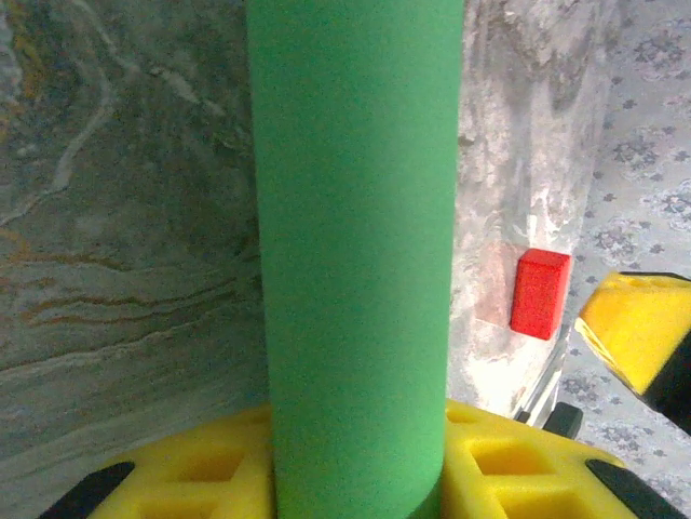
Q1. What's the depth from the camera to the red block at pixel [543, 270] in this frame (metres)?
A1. 0.300

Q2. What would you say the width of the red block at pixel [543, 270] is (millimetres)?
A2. 37

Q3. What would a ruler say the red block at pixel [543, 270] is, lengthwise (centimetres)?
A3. 6.4

